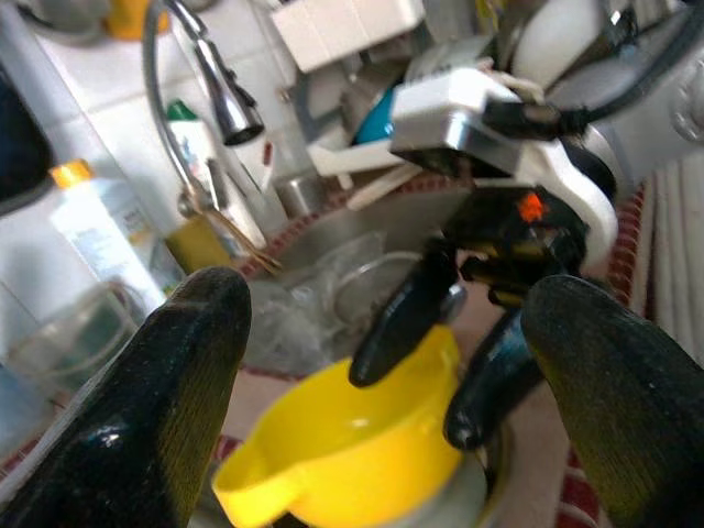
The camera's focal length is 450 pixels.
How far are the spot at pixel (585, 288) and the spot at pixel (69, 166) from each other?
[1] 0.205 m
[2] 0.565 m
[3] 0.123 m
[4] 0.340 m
2
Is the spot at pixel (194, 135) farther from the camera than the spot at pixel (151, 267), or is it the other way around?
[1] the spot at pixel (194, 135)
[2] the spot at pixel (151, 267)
1
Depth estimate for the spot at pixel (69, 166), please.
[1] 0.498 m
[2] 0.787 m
1
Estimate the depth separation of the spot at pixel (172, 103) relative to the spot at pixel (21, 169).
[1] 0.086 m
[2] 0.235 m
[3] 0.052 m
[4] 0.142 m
4
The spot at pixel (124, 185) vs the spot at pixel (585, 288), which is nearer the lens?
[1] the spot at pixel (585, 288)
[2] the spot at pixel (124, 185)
1
